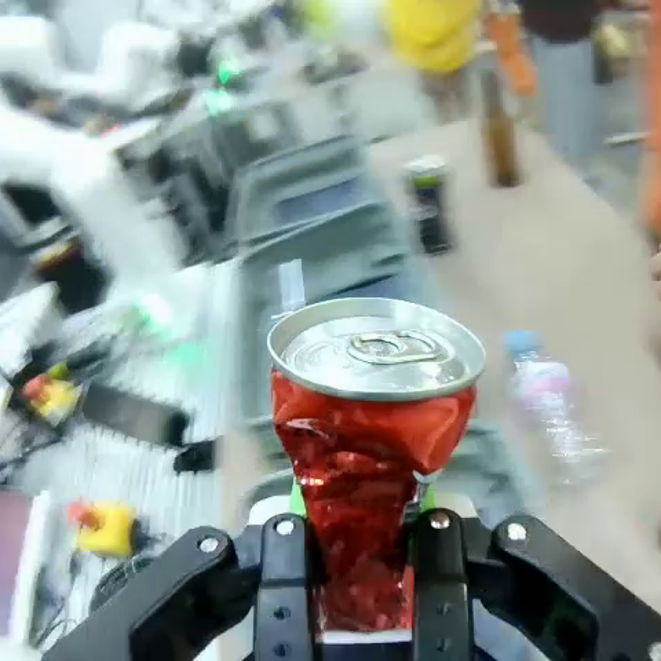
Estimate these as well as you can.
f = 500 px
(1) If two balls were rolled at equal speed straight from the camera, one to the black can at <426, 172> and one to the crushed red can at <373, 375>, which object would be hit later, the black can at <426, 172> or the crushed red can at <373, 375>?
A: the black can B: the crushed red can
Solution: A: the black can
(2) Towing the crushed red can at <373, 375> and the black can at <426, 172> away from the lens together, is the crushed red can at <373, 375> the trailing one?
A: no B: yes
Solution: B: yes
